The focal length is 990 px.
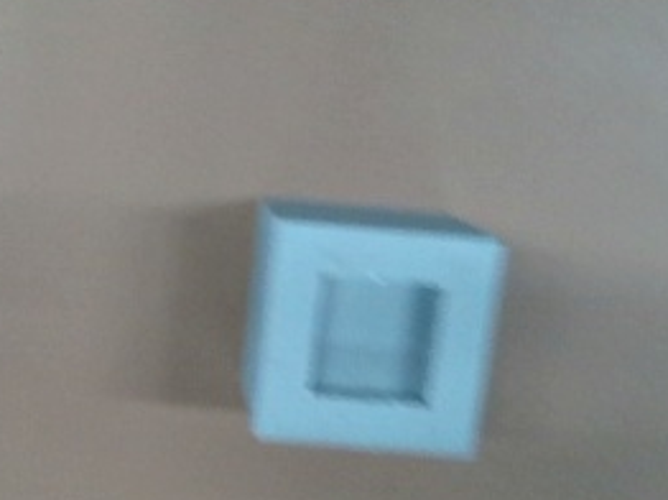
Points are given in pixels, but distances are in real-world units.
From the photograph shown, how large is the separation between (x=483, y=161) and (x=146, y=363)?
0.612ft

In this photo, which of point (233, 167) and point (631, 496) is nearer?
point (233, 167)

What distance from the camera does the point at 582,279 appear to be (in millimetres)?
497

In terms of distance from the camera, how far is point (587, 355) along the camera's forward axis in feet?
1.654

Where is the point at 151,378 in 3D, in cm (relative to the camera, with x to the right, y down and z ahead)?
(-8.9, 6.3, 47.0)

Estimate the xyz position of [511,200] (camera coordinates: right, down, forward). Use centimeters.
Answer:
(8.2, -2.4, 48.5)

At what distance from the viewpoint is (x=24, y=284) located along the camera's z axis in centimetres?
45.2

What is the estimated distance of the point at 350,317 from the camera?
0.406 m

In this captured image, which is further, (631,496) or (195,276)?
(631,496)

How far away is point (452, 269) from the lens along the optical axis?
1.322 feet

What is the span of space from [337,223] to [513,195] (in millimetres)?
116

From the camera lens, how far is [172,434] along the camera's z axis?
1.563 feet

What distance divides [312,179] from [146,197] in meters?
0.078

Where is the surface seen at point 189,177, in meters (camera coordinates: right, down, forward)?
(-0.068, -0.034, 0.458)

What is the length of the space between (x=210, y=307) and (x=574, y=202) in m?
0.180

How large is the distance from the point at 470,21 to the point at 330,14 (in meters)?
0.065

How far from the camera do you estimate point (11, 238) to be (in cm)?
44.8

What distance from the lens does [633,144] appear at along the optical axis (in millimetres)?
490

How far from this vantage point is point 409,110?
470mm

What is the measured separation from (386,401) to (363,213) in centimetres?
9.3
